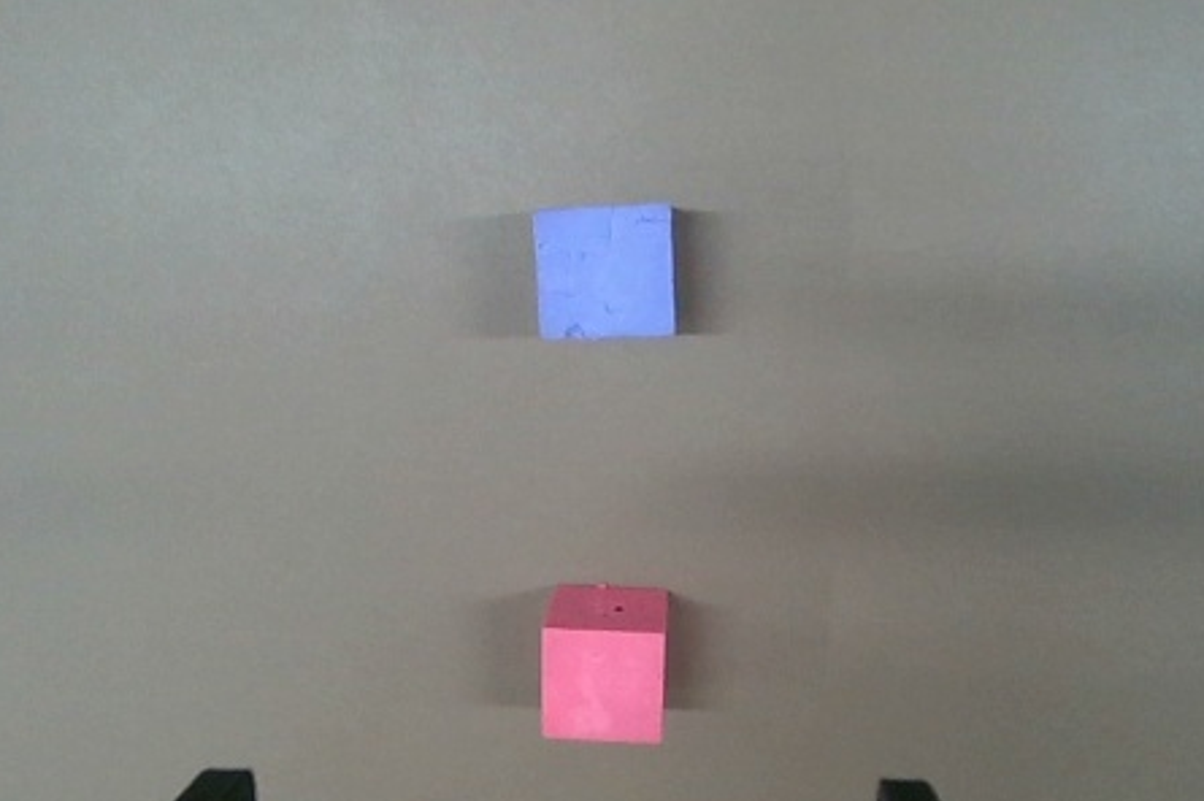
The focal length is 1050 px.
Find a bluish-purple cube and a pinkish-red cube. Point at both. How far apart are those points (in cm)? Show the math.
Bluish-purple cube: pixel (604, 255), depth ~ 46.9 cm
Pinkish-red cube: pixel (604, 634), depth ~ 51.2 cm
Difference in the image plane ~ 17.7 cm
Depth difference = 51.2 - 46.9 = 4.3 cm
Distance = sqrt(difference in the image plane**2 + depth difference**2) = sqrt(17.7**2 + 4.3**2) = 18.2 cm
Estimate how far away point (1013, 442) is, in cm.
54.0
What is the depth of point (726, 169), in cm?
51.7
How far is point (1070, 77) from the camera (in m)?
0.500
